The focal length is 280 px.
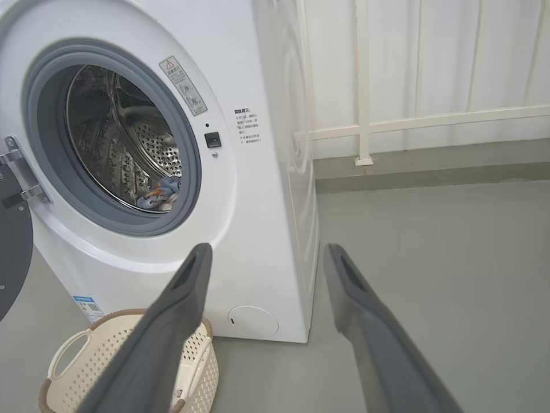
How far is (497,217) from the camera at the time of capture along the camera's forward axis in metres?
0.89

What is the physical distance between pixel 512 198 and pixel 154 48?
115.3 centimetres

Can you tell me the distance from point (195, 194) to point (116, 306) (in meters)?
0.39

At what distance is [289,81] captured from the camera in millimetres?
473

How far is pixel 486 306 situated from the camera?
23.92 inches

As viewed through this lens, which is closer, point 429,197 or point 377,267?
point 377,267

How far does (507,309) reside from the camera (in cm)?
59.2

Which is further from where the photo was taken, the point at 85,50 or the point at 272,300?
the point at 272,300

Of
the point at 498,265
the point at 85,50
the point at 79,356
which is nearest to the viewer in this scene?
the point at 85,50

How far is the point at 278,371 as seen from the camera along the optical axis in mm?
547

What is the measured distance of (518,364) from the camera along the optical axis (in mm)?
491

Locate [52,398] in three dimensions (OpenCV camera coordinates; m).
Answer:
(-0.384, 0.333, 0.444)

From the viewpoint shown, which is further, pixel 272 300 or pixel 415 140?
pixel 415 140

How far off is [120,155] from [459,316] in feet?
2.94

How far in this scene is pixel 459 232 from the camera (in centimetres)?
85.3

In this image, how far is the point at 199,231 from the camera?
50.0cm

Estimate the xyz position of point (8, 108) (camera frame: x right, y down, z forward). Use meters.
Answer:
(-0.455, -0.168, 0.437)

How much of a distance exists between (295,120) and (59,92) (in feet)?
1.37

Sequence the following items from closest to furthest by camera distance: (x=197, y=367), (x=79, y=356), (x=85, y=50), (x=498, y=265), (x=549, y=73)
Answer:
(x=85, y=50) → (x=197, y=367) → (x=79, y=356) → (x=498, y=265) → (x=549, y=73)

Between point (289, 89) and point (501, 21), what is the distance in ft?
3.19

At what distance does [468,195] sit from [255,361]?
36.88 inches

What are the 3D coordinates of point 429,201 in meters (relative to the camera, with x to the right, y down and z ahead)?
(0.552, -0.016, 1.031)

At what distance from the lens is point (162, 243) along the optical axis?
53.3 cm
